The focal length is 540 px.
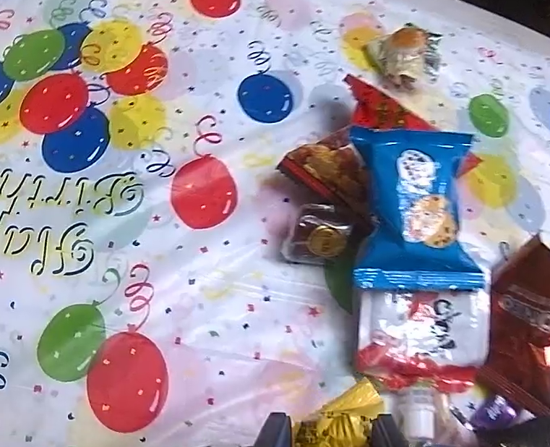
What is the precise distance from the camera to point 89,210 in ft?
0.953

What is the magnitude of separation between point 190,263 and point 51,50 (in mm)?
194

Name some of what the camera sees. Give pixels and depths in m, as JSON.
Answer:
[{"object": "small dark sweet", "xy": [312, 237], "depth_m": 0.282}, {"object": "wrapped burger-like snack", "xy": [403, 51], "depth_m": 0.374}, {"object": "blue cookie bag", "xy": [418, 211], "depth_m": 0.252}, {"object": "brown foil bag", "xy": [532, 320], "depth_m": 0.269}, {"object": "red-and-white pouch", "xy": [420, 334], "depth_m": 0.268}]

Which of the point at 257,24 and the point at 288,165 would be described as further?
the point at 257,24

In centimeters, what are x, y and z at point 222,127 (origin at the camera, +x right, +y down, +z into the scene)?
(-3.4, -6.1, 34.0)

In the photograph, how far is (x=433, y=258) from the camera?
0.254m

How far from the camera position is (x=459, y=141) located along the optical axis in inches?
10.75

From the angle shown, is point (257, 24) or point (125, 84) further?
point (257, 24)

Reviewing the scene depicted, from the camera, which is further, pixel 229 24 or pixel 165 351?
pixel 229 24

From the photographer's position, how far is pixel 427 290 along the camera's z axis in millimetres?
273

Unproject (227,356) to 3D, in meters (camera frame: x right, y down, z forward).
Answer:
(-0.025, 0.067, 0.269)

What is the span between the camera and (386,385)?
0.886ft

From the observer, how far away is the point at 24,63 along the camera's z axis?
33.8 cm

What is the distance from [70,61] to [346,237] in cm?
22.7

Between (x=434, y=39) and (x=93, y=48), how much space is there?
0.249 metres

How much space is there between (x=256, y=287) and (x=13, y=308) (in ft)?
0.436

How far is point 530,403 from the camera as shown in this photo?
26.3 cm

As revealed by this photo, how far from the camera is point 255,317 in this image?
28.2 cm
